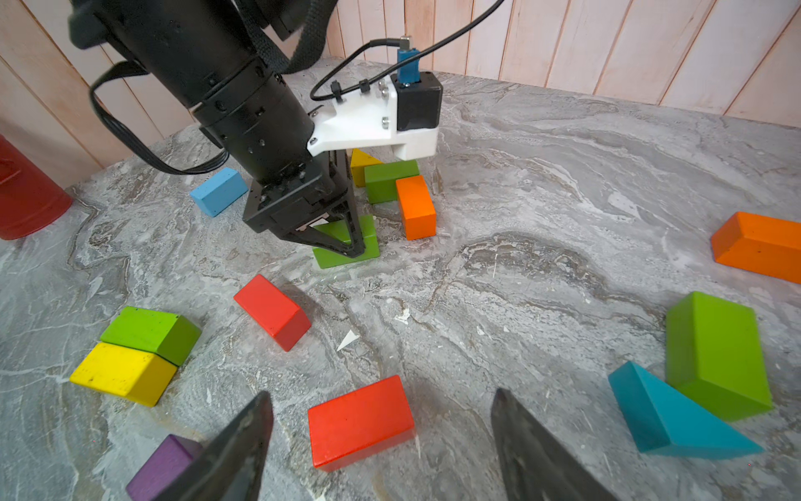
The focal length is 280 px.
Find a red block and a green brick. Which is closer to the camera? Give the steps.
Red block: at (363, 423), depth ≈ 16.3 cm
Green brick: at (159, 332), depth ≈ 22.0 cm
Compare the depths: 16.3 < 22.0
Closer to the camera: red block
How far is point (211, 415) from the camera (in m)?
0.20
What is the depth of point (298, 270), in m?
0.28
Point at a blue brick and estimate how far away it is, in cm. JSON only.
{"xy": [223, 188], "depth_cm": 35.0}
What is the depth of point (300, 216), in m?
0.19
